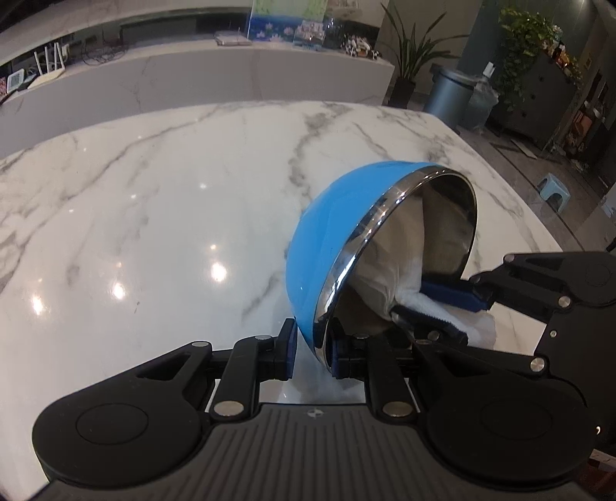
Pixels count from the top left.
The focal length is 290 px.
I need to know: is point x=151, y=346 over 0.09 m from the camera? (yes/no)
yes

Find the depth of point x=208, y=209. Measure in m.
0.242

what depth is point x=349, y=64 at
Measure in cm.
121.5

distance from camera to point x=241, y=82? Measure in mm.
1117

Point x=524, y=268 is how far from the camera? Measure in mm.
138

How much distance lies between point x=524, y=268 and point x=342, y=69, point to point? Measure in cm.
145.2

